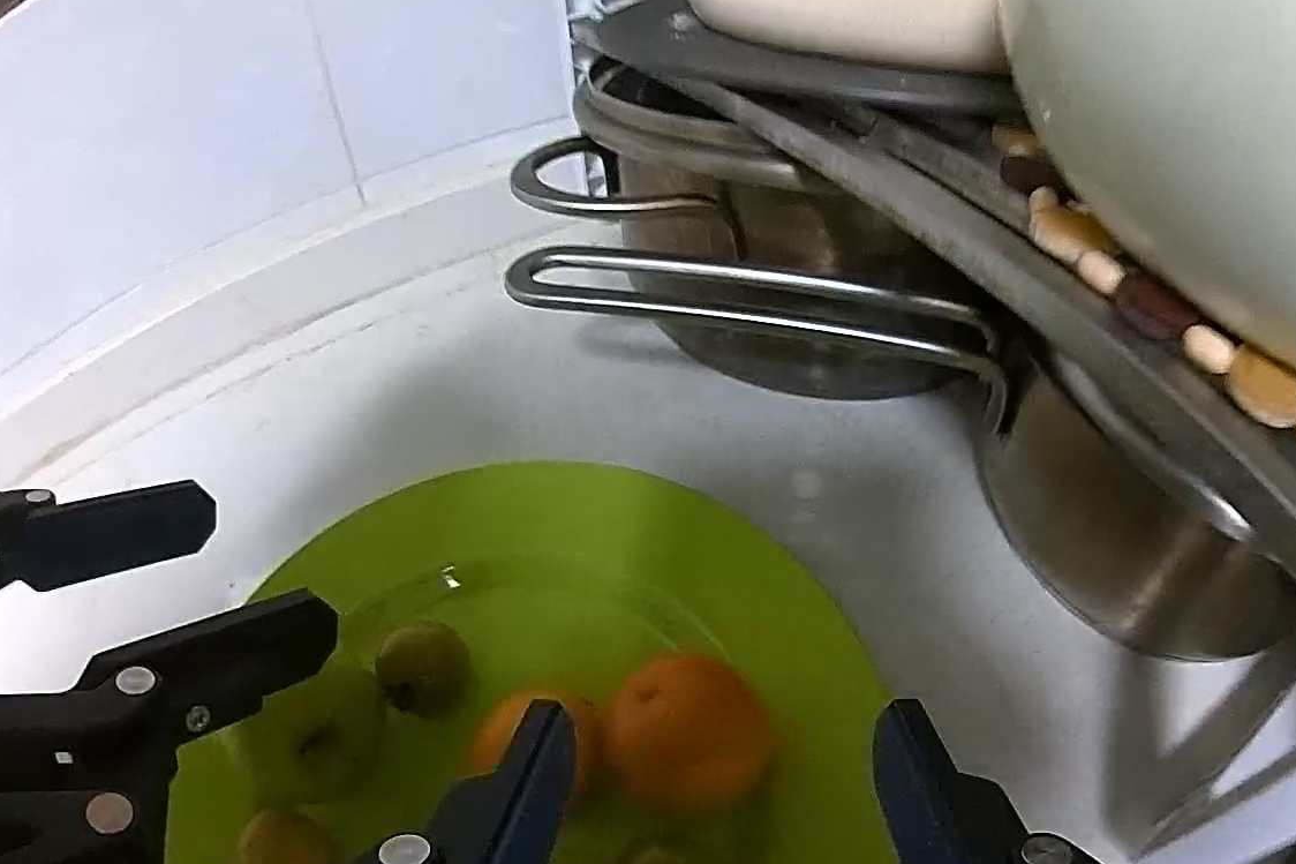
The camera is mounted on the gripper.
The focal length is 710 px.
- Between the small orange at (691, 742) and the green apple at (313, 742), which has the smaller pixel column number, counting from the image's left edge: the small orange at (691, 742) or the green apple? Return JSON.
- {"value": "the green apple"}
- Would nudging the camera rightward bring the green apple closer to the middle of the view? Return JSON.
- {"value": "no"}
